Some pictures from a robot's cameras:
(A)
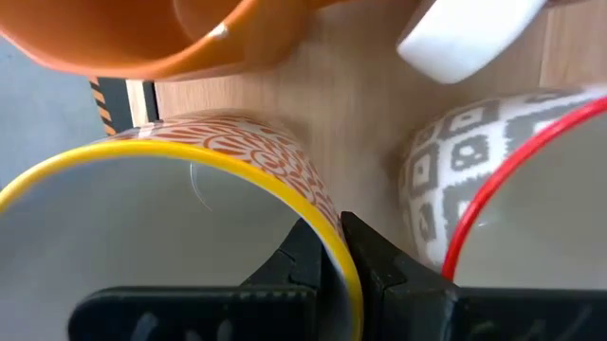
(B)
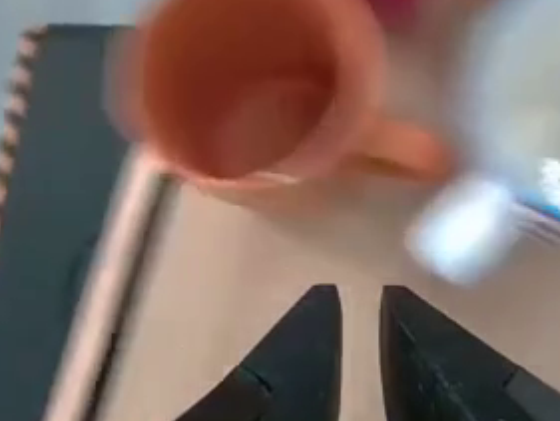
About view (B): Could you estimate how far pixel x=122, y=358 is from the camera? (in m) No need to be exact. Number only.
0.31
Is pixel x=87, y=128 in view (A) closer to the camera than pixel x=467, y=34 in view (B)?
No
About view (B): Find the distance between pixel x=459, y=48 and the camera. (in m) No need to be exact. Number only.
0.30
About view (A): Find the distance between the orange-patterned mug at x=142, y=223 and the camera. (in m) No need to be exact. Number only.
0.12
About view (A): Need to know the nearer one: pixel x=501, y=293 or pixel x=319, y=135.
pixel x=501, y=293
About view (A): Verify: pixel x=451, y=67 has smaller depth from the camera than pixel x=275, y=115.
Yes
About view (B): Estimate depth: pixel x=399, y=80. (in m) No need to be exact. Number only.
0.31
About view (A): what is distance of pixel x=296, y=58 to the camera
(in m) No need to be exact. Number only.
0.16
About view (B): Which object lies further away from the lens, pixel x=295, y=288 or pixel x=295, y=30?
pixel x=295, y=288
